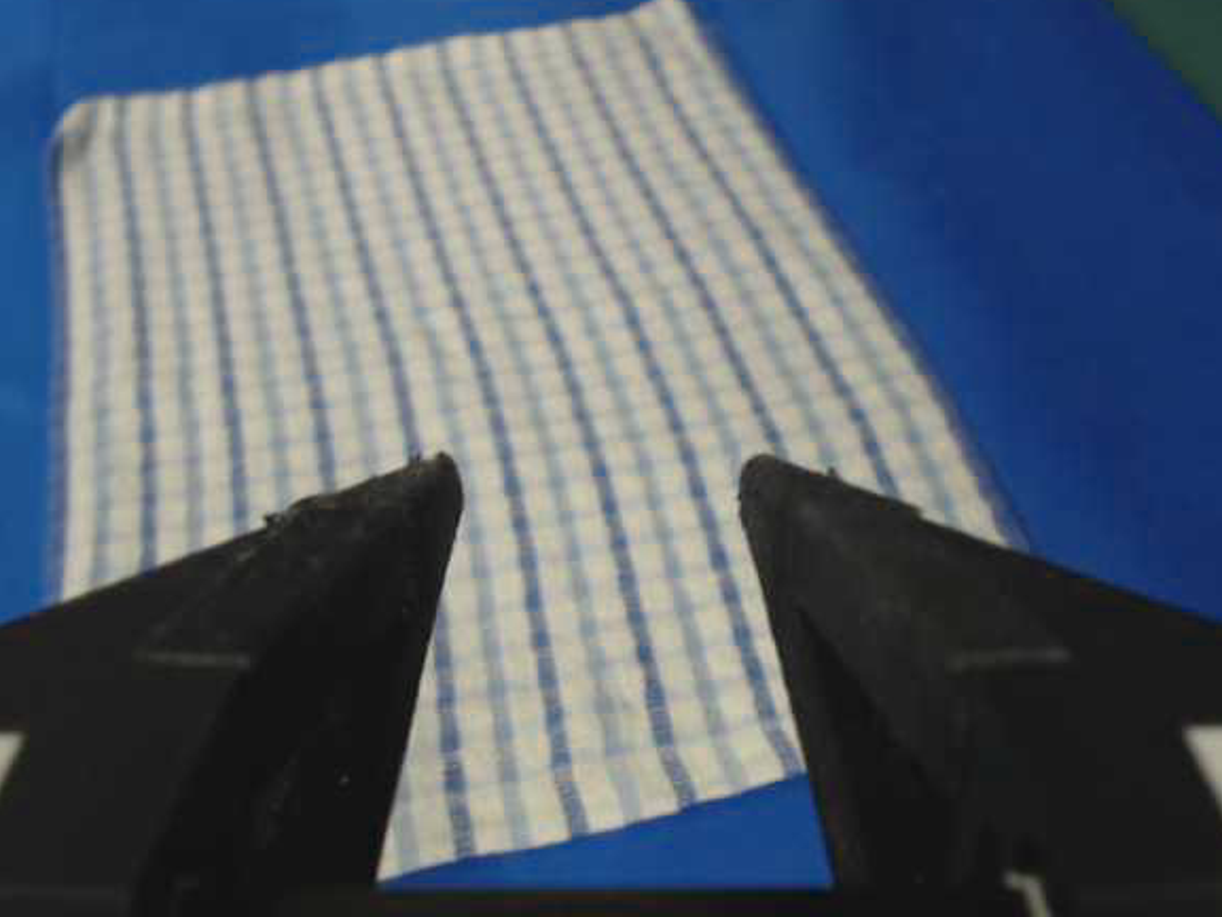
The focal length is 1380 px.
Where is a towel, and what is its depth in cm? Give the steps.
Position in the image: (458, 322)
Edges: (64, 518), (919, 364)
Span in the image = √((919 − 64)² + (518 − 364)²) = 869 px
Physical span ≈ 27.1 cm
Distance from the camera = focal length × physical span ÷ span in the image = 1380 × 27.1 ÷ 869 = 43.0 cm
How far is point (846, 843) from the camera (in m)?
0.118
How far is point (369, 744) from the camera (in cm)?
12.4
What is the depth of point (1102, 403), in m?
0.425
